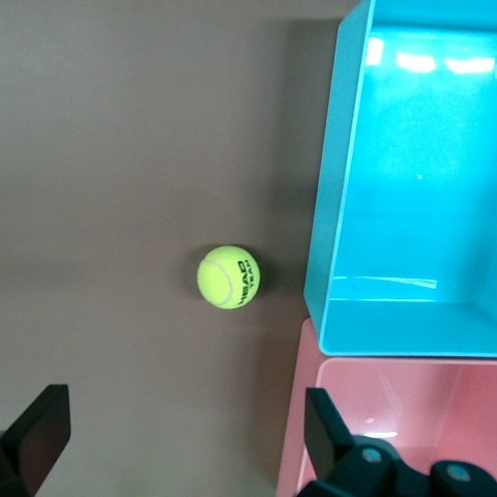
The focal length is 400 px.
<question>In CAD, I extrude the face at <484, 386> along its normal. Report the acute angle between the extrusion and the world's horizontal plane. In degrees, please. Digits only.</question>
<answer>3</answer>
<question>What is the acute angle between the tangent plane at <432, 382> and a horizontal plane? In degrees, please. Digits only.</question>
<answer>0</answer>
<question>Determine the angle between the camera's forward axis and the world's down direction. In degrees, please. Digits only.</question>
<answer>21</answer>
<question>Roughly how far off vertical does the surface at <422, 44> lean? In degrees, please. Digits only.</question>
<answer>89</answer>
